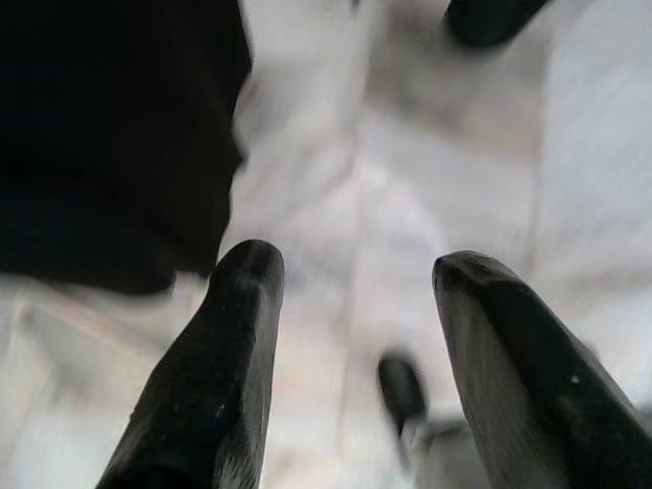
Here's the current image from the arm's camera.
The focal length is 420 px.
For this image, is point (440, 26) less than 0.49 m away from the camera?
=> No.
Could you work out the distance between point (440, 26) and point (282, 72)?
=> It comes to 31.8 cm.
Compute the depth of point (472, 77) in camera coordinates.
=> Looks like 76.8 cm.
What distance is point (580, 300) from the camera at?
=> Approximately 66.5 cm.
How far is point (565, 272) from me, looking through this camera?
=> Somewhere near 67.2 cm.
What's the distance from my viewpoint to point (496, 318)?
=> That's 6.9 cm.
